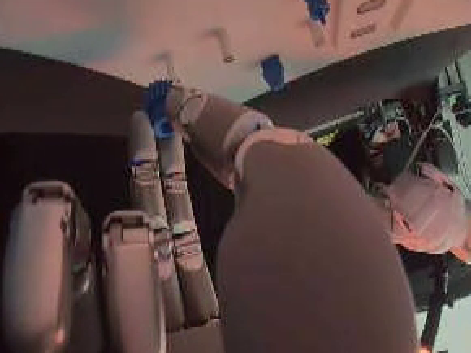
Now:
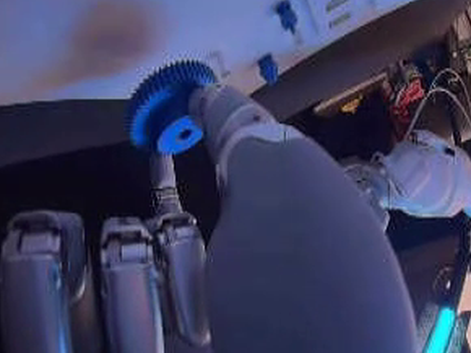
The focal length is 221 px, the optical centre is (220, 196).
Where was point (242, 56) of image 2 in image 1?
[250, 45]
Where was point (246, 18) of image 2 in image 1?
out of view
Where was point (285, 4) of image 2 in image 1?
out of view
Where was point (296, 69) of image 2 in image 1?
[297, 83]
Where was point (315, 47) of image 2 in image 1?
[325, 61]
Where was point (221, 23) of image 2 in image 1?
out of view
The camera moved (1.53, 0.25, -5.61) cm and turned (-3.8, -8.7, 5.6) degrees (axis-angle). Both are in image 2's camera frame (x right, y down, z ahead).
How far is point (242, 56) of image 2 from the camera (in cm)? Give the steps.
Match in image 1: (250, 45)
Lens distortion: too large to triangulate
Depth ≈ 21.5 cm
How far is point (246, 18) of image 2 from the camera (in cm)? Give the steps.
Match in image 1: out of view, so can't triangulate
Depth ≈ 15.7 cm
